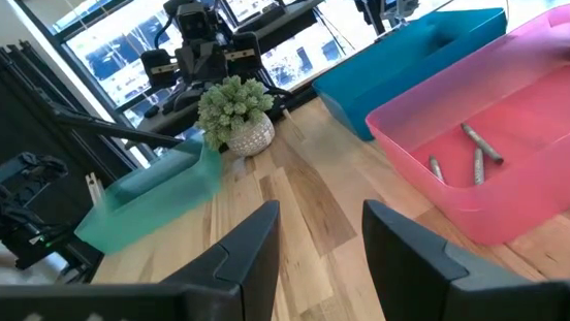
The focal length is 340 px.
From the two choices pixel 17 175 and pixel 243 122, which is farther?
pixel 17 175

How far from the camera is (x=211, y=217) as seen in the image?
1.716ft

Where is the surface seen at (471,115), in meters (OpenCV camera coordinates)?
(0.225, -0.055, 0.395)

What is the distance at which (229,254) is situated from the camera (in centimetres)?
6.9

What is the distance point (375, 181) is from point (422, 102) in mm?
106

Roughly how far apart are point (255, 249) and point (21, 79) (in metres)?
0.752

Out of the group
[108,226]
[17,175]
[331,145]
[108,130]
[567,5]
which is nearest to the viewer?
[567,5]

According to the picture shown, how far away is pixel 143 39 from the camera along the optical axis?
317.4 cm

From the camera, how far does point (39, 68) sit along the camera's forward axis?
2525 mm

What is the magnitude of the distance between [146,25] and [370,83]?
10.208 feet

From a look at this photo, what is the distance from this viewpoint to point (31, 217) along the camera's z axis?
77.5 cm

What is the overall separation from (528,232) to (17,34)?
11.385 ft

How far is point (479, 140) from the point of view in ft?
1.113

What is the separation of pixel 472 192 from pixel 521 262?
67 millimetres

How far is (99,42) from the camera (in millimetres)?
3108

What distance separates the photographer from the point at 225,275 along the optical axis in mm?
61

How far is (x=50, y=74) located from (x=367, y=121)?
2.975 m

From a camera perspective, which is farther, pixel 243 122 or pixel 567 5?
pixel 243 122

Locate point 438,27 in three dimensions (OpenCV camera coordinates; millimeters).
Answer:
(274, -238, 584)

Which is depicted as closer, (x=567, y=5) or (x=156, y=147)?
(x=567, y=5)

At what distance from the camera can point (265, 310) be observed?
8.0cm

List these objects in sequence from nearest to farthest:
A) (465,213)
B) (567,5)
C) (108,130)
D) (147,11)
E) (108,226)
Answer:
(465,213), (567,5), (108,226), (108,130), (147,11)

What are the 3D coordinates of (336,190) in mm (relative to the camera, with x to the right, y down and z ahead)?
(63, 37, 413)
